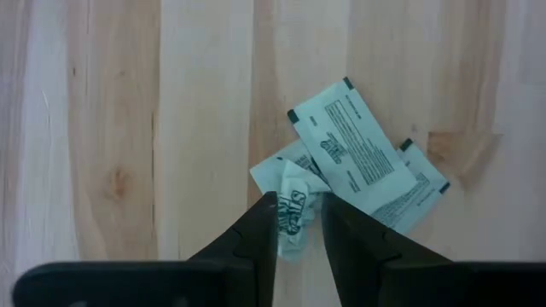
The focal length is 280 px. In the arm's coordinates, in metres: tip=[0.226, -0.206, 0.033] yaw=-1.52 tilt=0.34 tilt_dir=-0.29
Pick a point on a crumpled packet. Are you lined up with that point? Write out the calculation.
Crumpled packet: pixel (293, 205)
Where the gripper would land: (294, 197)
Offset right in the picture ≈ 0.000 m
Offset up in the picture ≈ -0.003 m
Picture right, in the arm's axes = (cos(yaw), sin(yaw)) = (cos(-1.52), sin(-1.52)) = (0.051, -0.999)
Picture up, in the arm's axes = (-sin(yaw), cos(yaw)) = (0.999, 0.051)
Move = offset right × picture right + offset up × picture up = 0.000 × (0.051, -0.999) + (-0.003) × (0.999, 0.051) = (-0.003, 0.000) m
Target = tip + move = (0.226, -0.206) + (-0.003, 0.000) = (0.223, -0.206) m
Distance to move = √((-0.003)² + 0.000²) = 0.003 m
Lined up (within 0.02 m)? 0.003 < 0.02, so yes
